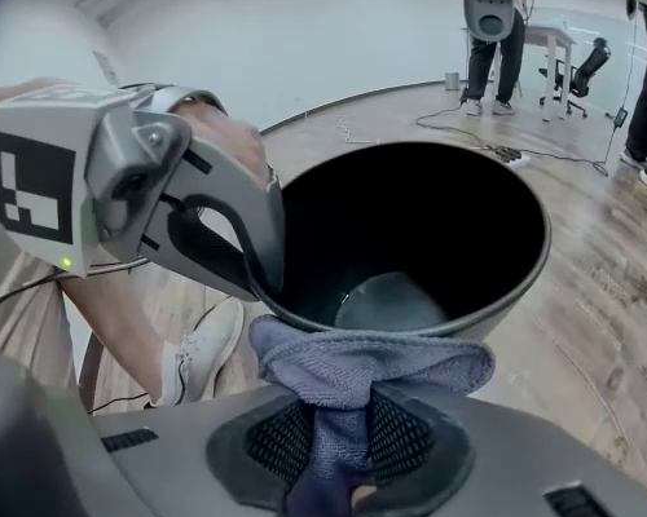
Give the depth of the spot at (378, 347) relative to the camera. Use inches. Round it. Answer: 3 inches
Judging from the image, how far is the spot at (514, 313) from the spot at (427, 345)? Use inches. Round it. Answer: 13 inches
depth of the blue cloth at (359, 367)
Use inches. Round it. Answer: 3 inches
